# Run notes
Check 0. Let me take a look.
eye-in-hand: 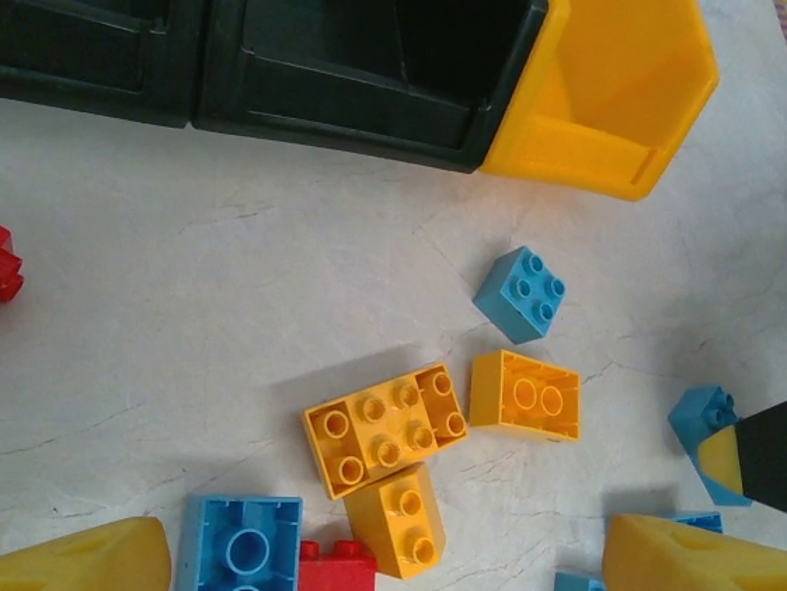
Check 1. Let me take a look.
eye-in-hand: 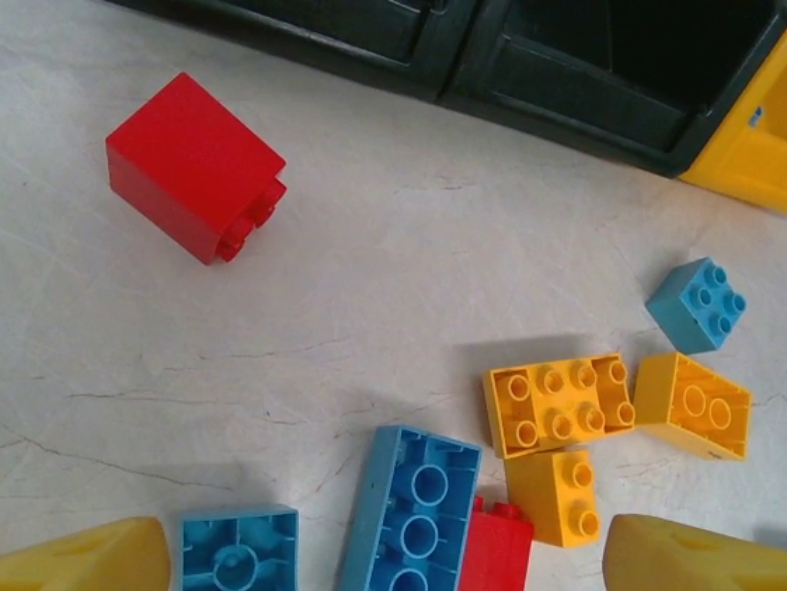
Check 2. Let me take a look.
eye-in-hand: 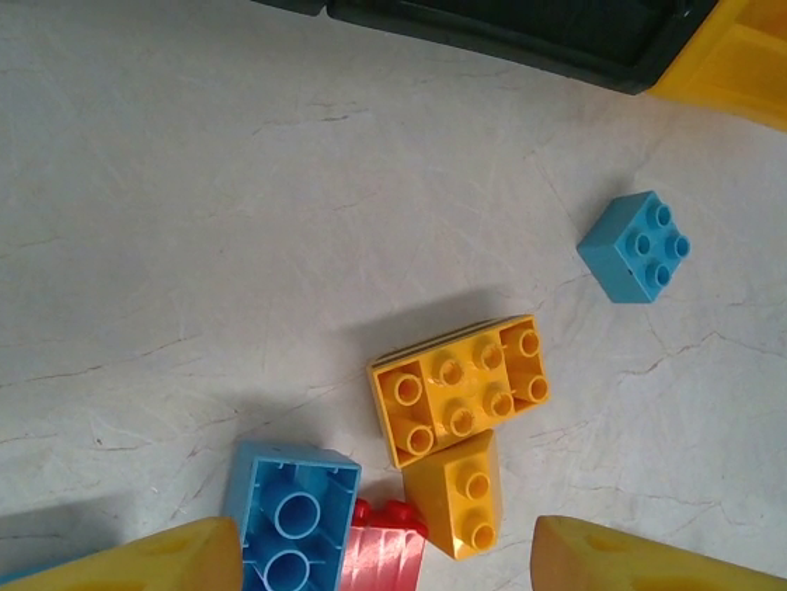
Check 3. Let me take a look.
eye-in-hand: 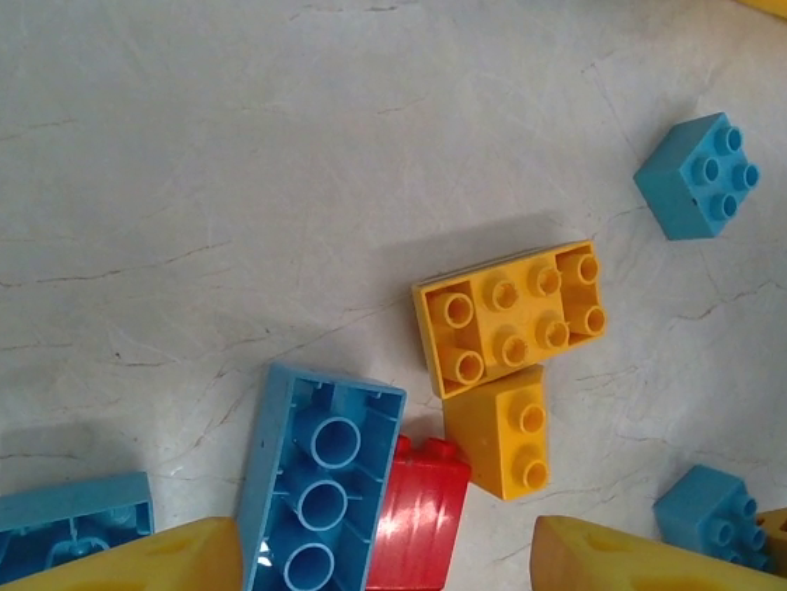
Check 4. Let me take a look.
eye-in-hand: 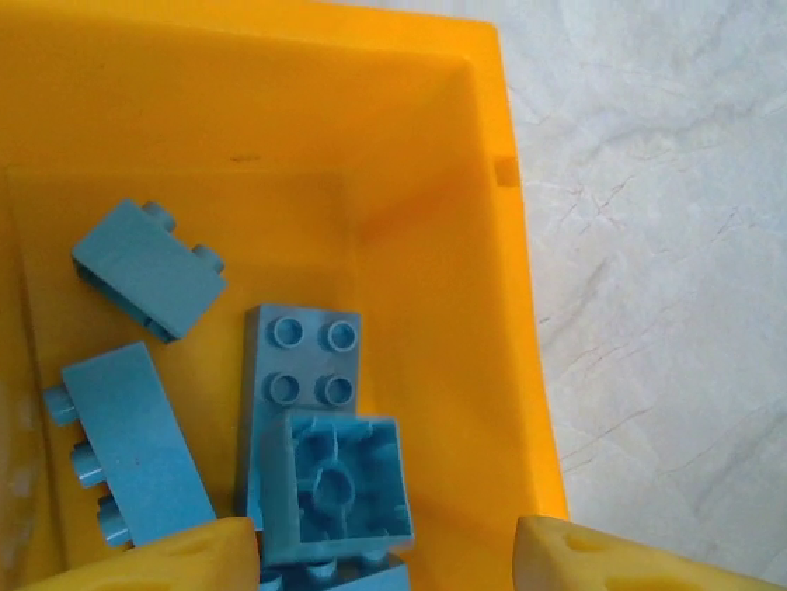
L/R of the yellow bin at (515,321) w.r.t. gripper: Right
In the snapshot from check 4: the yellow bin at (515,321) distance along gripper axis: 4.6cm
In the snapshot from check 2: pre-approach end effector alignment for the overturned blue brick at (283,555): Left: 2.8cm, down: 4.9cm
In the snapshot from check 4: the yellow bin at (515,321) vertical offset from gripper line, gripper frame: Up: 2.1cm
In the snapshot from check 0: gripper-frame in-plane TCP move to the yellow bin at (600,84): Right: 12.8cm, up: 6.6cm
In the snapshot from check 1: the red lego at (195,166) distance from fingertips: 11.5cm
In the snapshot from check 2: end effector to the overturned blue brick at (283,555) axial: 4.3cm
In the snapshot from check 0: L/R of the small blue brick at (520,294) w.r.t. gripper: Right
